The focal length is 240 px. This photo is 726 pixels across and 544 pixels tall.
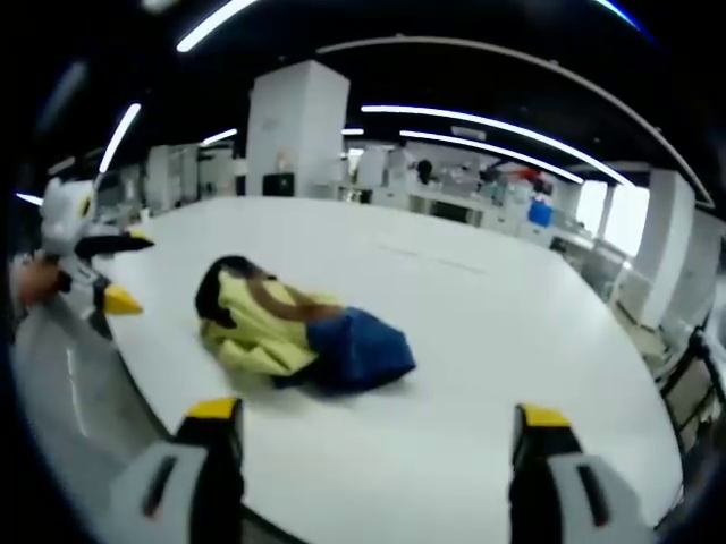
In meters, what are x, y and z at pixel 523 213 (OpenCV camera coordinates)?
(1.619, -0.863, 2.099)

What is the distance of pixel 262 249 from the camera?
53.6 cm

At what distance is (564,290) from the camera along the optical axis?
516 millimetres

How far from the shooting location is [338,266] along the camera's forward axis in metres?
0.48

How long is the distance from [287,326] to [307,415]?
8.4cm

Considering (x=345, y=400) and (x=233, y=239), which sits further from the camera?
(x=233, y=239)

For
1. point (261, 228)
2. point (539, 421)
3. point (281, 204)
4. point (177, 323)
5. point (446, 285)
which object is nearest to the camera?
point (539, 421)

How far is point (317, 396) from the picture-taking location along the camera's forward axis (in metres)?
0.21

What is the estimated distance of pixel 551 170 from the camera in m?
4.62

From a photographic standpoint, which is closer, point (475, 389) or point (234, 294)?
point (234, 294)

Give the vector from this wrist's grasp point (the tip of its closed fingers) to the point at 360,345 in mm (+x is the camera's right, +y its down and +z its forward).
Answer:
(-24, -7, 88)

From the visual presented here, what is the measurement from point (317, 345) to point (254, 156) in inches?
134.68

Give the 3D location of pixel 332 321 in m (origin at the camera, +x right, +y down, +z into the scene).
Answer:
(-0.037, 0.025, 0.210)

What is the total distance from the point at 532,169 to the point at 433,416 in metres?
7.38

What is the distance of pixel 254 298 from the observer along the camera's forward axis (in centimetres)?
21.3

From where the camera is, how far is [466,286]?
0.46m

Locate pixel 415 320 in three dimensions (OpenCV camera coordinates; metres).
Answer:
(0.061, 0.039, 0.341)

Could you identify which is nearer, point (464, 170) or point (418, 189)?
point (418, 189)

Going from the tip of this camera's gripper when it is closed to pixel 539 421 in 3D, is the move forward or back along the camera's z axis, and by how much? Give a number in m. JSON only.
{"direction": "back", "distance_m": 0.056}

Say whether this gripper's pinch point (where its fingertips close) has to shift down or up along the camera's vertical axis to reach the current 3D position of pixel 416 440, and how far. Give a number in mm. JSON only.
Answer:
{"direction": "down", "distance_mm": 74}

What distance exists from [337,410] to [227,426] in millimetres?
146

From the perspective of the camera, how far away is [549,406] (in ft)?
0.66

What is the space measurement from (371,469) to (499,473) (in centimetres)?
11.4

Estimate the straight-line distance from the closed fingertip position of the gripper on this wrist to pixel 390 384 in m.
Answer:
0.12

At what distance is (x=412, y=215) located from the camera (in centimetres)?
108.9

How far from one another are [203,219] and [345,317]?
3.474ft

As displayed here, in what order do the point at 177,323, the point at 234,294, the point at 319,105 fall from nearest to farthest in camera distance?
the point at 234,294 < the point at 177,323 < the point at 319,105
